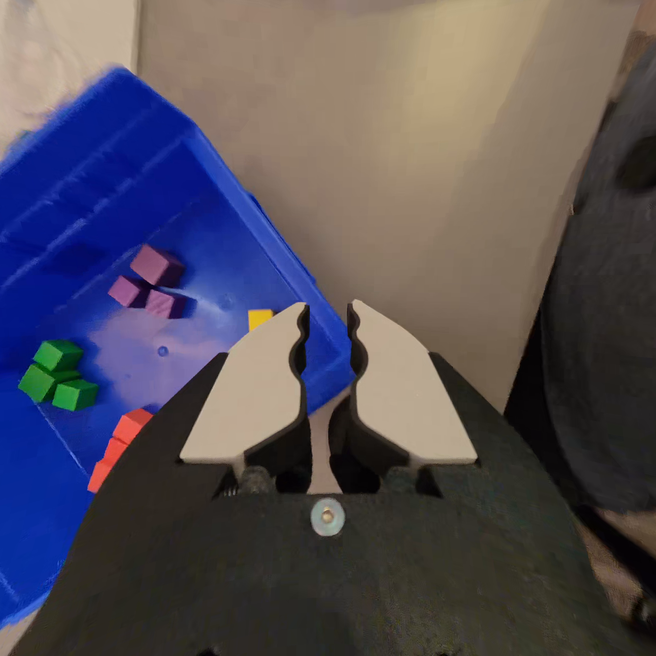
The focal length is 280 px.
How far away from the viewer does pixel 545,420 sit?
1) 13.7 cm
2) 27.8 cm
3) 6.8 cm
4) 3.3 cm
2
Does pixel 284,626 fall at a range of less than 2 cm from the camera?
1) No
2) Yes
1
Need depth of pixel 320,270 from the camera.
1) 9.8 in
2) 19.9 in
1
